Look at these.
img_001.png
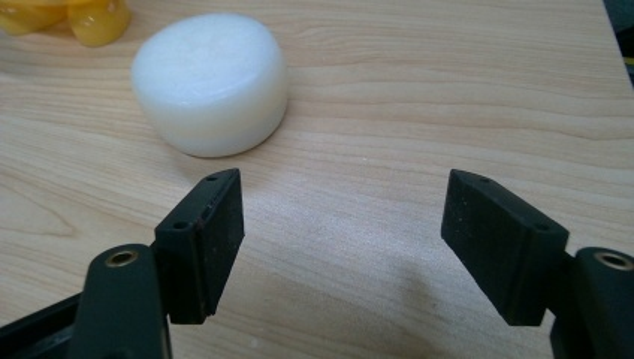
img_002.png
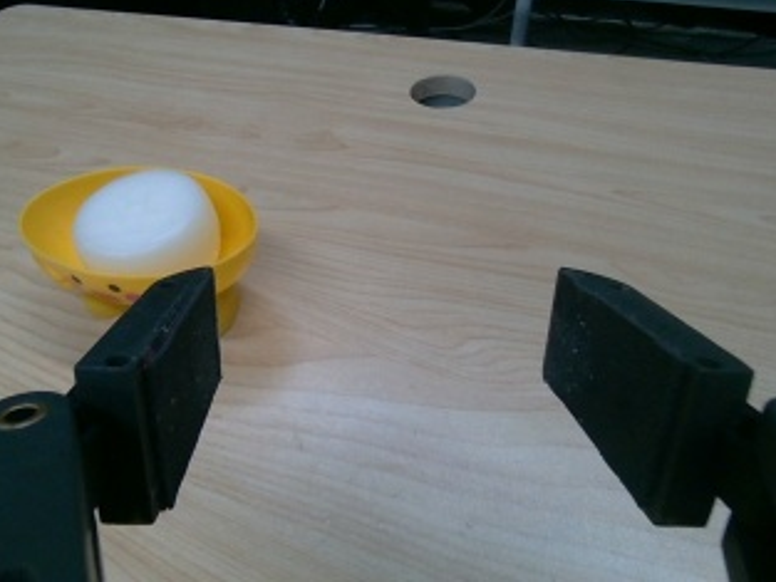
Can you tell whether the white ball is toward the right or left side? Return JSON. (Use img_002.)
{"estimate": "left"}
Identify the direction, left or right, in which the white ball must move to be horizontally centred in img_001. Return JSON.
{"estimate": "right"}
